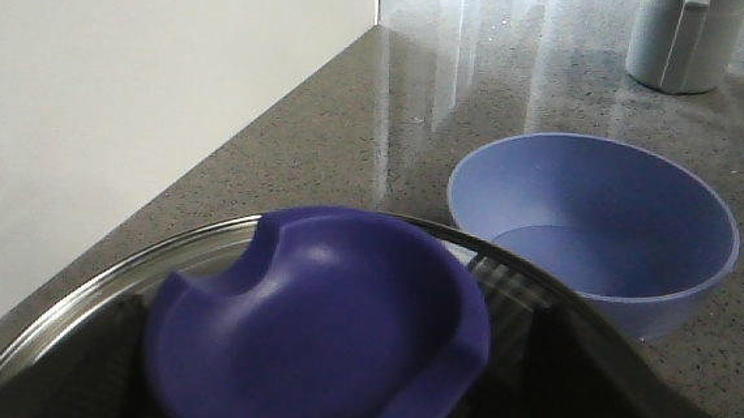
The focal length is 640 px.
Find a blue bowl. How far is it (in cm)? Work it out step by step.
Location: (312, 362)
Edge pixels: (145, 344), (488, 344)
Apparent size = 488 - 145 = 343 px
True size ~ 5.6 cm
Depth = focal length * true size / apparent size = 640 * 5.6 / 343 = 10.4 cm
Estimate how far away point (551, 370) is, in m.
0.103
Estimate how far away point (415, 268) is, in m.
0.123
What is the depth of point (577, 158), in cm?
41.0
